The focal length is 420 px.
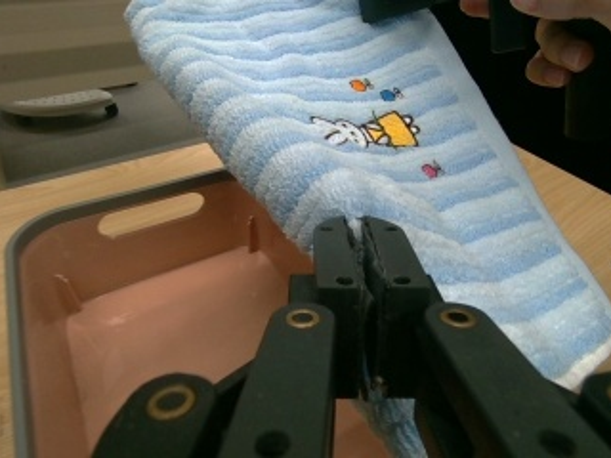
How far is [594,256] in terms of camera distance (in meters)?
0.425

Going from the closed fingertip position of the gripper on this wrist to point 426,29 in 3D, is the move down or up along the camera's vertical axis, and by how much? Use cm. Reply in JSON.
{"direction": "up", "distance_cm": 11.9}

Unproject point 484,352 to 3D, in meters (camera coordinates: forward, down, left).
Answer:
(0.061, 0.018, -0.026)

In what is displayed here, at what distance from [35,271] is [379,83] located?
25.9cm

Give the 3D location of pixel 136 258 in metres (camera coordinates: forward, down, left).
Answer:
(0.350, 0.025, 0.142)

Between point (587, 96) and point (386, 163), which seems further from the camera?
point (587, 96)

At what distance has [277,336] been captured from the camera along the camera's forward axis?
0.213ft

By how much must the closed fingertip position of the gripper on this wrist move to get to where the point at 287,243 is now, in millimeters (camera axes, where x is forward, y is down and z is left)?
(243, 5, 27)

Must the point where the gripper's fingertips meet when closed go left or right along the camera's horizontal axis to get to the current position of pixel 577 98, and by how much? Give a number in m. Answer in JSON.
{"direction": "right", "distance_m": 0.134}

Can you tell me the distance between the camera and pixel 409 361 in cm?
8.0

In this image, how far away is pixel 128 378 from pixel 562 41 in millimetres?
336

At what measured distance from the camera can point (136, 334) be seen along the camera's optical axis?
12.70 inches

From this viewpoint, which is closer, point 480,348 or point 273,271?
point 480,348

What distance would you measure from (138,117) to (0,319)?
166.2 centimetres

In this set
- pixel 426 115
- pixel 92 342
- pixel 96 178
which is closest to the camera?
pixel 426 115

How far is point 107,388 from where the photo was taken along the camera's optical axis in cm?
28.8

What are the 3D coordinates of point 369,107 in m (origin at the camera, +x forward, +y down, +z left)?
(0.200, -0.059, -0.031)

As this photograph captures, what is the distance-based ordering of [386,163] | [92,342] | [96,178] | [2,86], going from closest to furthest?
1. [386,163]
2. [92,342]
3. [96,178]
4. [2,86]

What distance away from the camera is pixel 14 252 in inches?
10.42

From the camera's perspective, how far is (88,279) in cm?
33.4

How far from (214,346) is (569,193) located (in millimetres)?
465

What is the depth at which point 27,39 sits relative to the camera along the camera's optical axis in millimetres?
1146

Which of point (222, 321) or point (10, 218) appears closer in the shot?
point (222, 321)

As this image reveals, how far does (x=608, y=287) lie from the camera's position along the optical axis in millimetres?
390

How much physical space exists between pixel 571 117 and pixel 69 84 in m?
1.411

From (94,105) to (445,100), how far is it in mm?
1873

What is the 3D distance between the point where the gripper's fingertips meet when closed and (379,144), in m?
0.091
